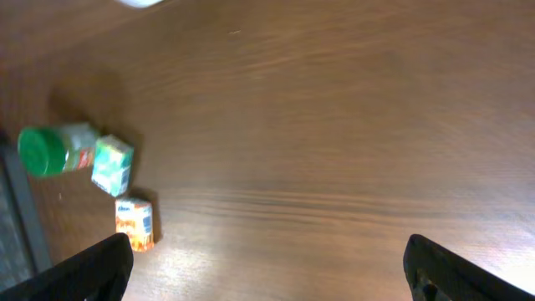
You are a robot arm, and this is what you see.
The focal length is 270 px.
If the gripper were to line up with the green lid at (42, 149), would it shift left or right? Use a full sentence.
Aligning the TCP with the green lid at (42, 149) requires a shift to the left.
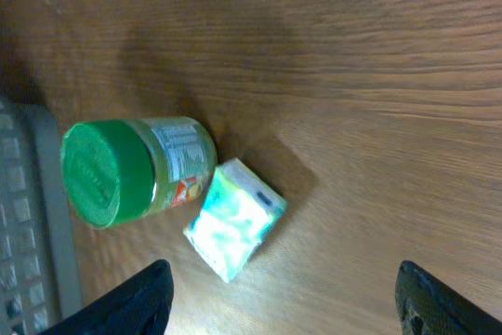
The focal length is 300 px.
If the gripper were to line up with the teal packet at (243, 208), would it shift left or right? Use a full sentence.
Aligning the TCP with the teal packet at (243, 208) requires a shift to the left.
